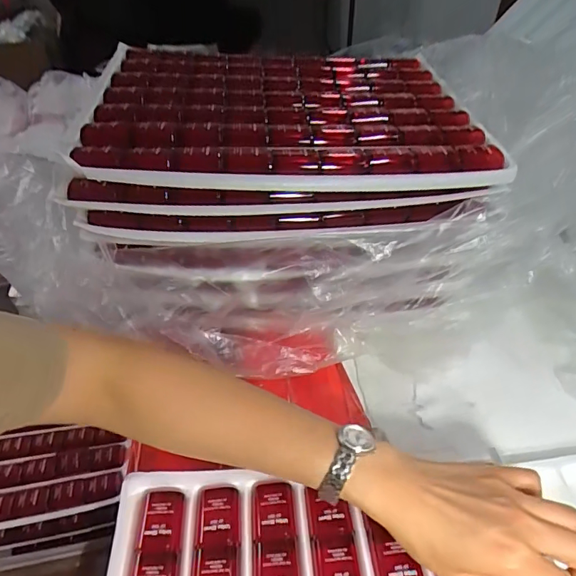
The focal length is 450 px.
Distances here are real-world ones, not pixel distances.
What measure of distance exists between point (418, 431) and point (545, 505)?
0.497ft

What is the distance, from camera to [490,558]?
0.257 meters

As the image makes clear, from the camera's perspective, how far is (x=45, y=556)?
59.0 cm

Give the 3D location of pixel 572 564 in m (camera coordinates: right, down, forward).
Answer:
(0.171, 0.166, 0.269)

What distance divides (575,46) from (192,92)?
51.0cm

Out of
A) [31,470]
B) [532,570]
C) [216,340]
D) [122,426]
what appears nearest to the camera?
[532,570]

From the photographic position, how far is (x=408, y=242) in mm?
402

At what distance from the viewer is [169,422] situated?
0.304 metres

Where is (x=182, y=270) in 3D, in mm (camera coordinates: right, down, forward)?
(-96, -16, 406)

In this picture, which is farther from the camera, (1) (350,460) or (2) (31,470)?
(2) (31,470)

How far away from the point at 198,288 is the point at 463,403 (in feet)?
0.922

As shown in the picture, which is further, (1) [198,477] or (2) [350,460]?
(1) [198,477]

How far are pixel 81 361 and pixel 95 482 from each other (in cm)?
38.5

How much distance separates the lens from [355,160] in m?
0.378

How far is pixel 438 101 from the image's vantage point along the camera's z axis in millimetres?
491

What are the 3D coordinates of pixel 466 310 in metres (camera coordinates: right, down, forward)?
(0.167, 0.021, 0.421)

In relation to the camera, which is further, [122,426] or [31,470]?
[31,470]

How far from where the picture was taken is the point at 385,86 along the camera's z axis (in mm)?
500

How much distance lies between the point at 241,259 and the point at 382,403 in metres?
0.198

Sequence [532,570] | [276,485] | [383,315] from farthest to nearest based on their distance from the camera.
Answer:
[383,315] → [276,485] → [532,570]

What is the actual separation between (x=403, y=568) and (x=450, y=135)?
0.362 m

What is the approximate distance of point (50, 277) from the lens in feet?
1.213

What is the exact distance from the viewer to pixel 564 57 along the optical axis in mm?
601
